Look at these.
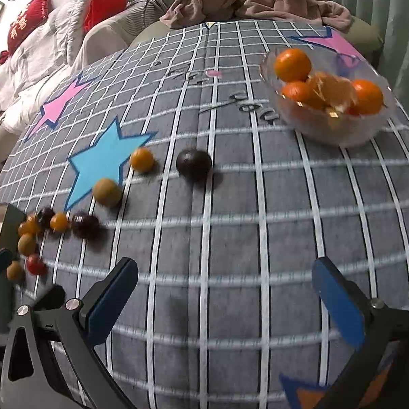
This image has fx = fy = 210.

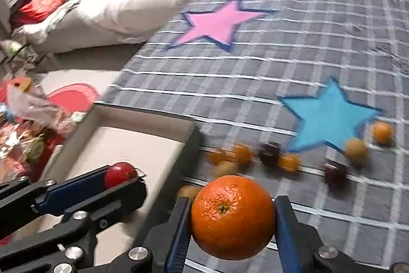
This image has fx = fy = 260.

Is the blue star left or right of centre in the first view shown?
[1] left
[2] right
[1]
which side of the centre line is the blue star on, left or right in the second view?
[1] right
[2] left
[1]
